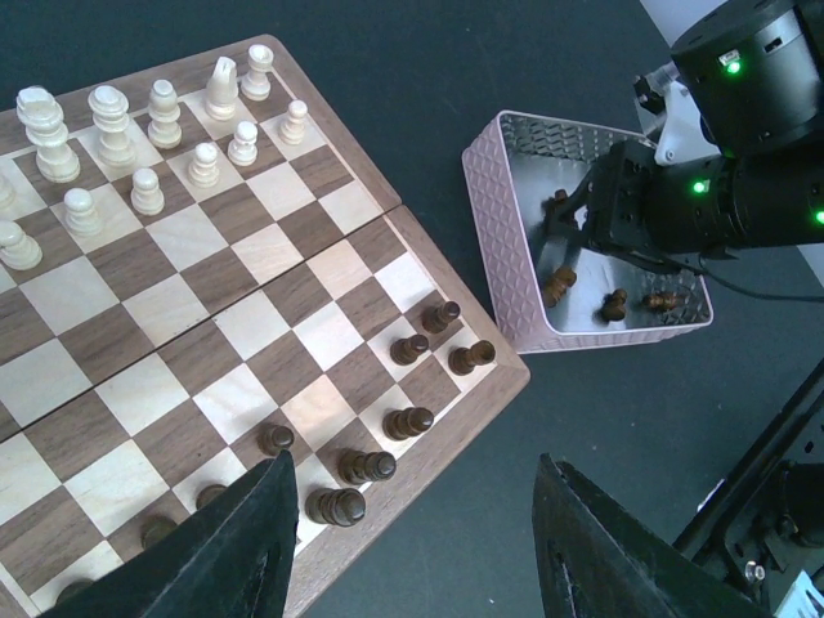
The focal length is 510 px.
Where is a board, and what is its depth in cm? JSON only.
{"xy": [107, 296], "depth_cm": 24.2}
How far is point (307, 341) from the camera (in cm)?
27.7
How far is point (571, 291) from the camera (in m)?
0.403
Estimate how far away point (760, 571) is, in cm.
38.0
